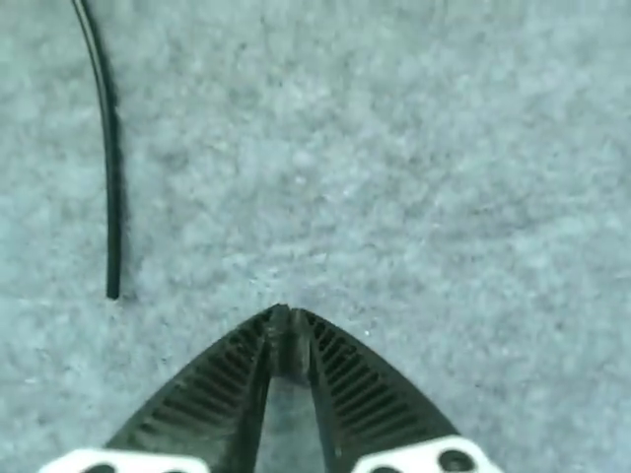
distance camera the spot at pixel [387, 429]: 8.4 cm
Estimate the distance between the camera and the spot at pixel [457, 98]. 11.6 cm
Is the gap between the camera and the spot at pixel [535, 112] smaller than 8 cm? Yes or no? No
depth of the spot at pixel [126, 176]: 12.2 cm
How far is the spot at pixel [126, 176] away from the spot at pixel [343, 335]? 7.3 cm
